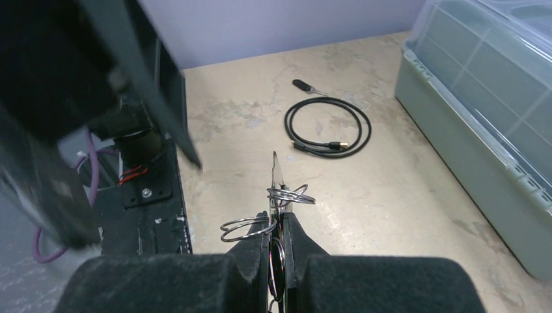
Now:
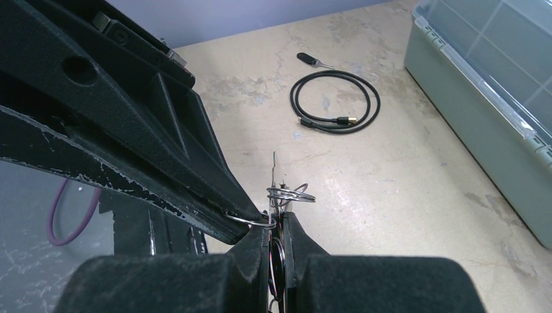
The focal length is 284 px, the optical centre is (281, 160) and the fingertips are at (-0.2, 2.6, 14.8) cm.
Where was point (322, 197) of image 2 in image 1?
[312, 220]
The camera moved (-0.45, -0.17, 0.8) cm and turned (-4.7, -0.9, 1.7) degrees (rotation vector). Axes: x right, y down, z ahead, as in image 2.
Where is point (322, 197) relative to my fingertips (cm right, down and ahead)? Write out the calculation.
Match in image 1: (312, 220)
Lens distortion: small
Corrected for the turn = (312, 220) rotated by (4.7, 0.9, -1.7) degrees = (317, 195)
Parallax in x = 317 - 322 = -5 px, too small to triangulate
Estimated depth ≈ 40.4 cm
Right of the camera = (x - centre x) * depth / focal length = (322 - 281) * 40.4 / 284 = 5.8 cm
Down from the camera = (y - centre y) * depth / focal length = (197 - 160) * 40.4 / 284 = 5.3 cm
Offset = (right, down, depth) - fingertips = (5.8, 5.3, 40.4) - (-0.2, 2.6, 14.8) = (6.0, 2.7, 25.6) cm
Between the fingers? no
